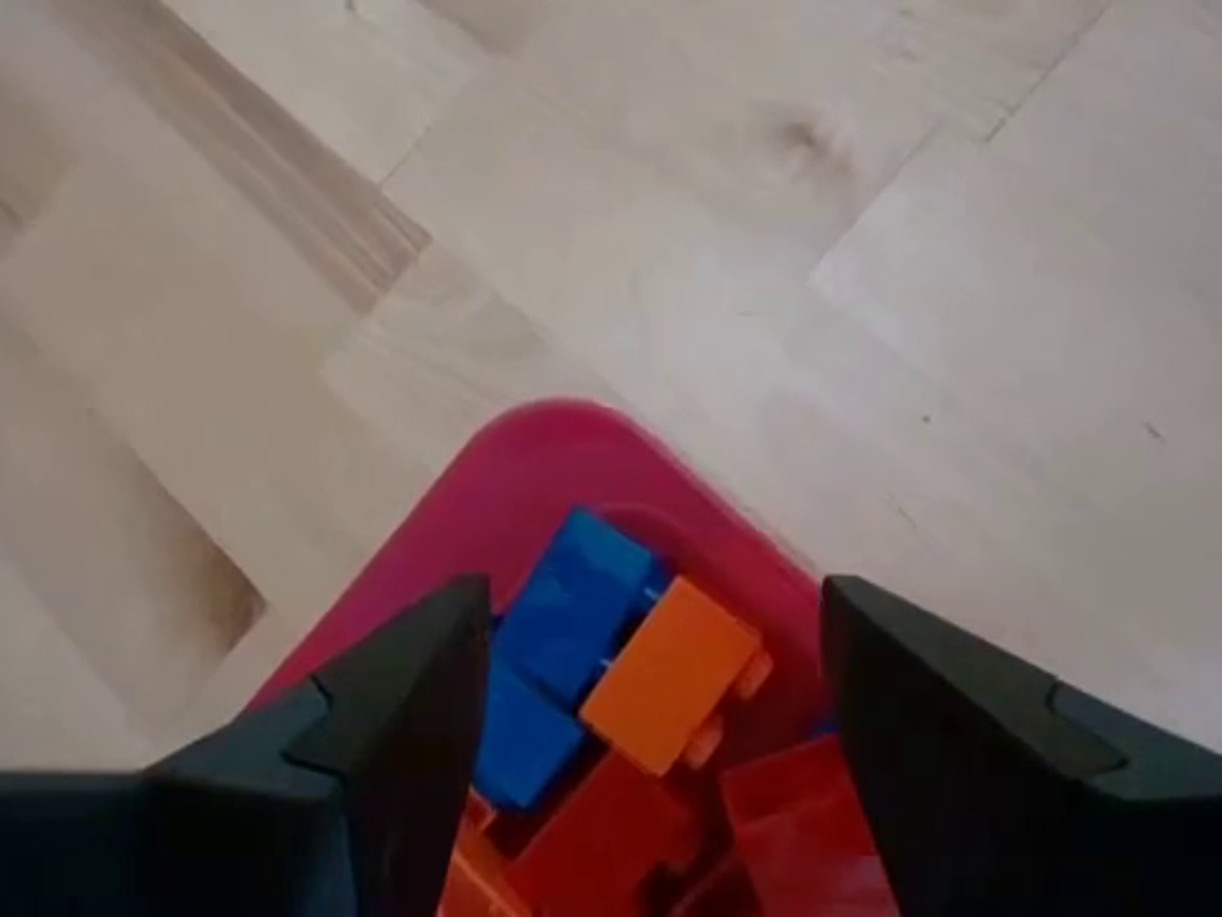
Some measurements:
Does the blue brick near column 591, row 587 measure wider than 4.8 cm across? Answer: No.
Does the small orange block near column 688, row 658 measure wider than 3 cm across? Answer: No.
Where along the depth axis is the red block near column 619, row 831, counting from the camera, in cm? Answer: Roughly 14.7 cm.
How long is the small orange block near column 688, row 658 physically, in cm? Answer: Roughly 3.0 cm.
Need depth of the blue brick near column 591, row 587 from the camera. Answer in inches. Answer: Roughly 5.8 in.
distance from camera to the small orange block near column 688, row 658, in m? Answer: Roughly 0.142 m.
